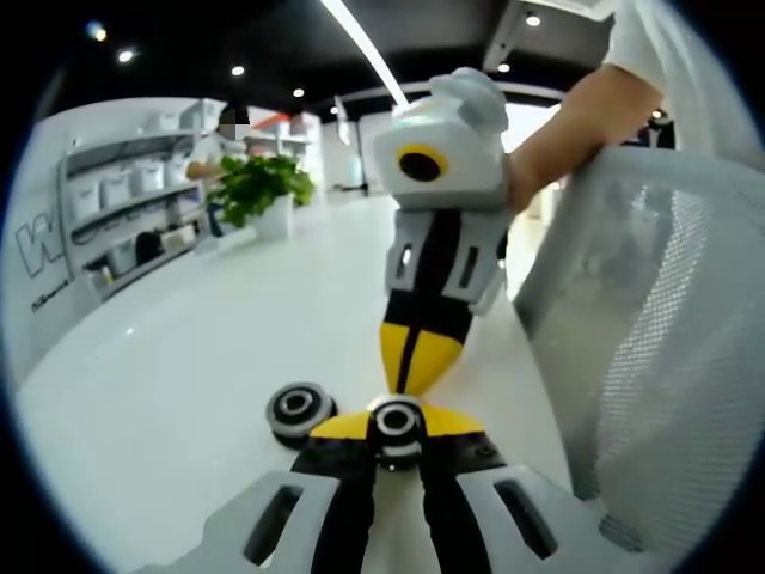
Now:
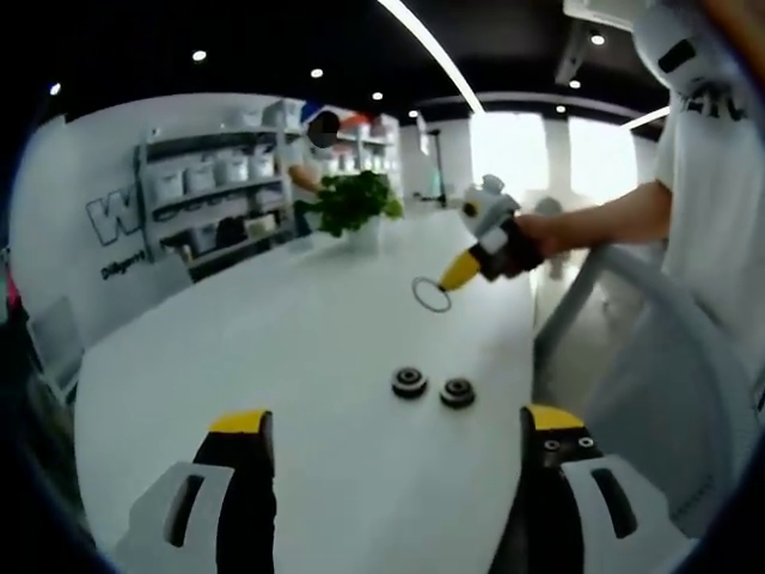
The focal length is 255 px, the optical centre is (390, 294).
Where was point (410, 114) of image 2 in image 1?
[332, 110]
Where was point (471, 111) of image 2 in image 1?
[394, 103]
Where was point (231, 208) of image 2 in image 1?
[149, 222]
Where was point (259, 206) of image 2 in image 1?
[178, 217]
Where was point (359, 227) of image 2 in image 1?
[263, 211]
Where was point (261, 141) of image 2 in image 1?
[179, 147]
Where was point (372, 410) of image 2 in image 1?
[242, 475]
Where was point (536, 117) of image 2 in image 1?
hidden
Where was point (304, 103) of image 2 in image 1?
[224, 105]
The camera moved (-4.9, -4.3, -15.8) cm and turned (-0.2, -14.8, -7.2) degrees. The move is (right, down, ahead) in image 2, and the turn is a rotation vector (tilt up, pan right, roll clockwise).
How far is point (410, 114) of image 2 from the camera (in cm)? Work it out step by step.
Same point in image 1: (332, 110)
Lens distortion: too large to triangulate
Depth: about 437.8 cm
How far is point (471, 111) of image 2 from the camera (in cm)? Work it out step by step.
Same point in image 1: (394, 103)
Lens distortion: too large to triangulate
Depth: about 402.4 cm
